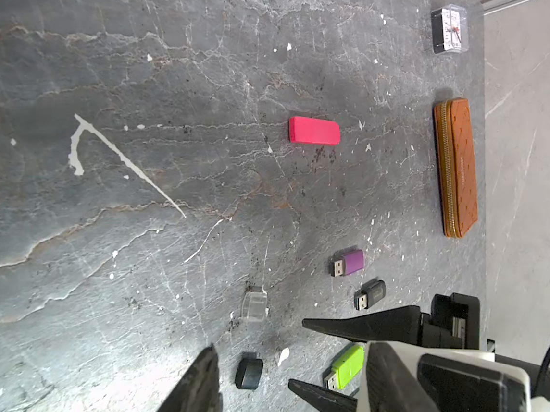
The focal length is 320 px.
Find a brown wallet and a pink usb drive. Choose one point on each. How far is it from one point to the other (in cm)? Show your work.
Brown wallet: pixel (452, 112), depth ~ 45.4 cm
Pink usb drive: pixel (311, 130), depth ~ 25.1 cm
Offset across the image ~ 21.5 cm
Depth offset = 45.4 - 25.1 = 20.3 cm
Straight-line distance = sqrt(offset across the image**2 + depth offset**2) = sqrt(21.5**2 + 20.3**2) = 29.6 cm
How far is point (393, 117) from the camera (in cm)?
37.4
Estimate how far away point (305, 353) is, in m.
0.255
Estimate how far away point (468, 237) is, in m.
0.596
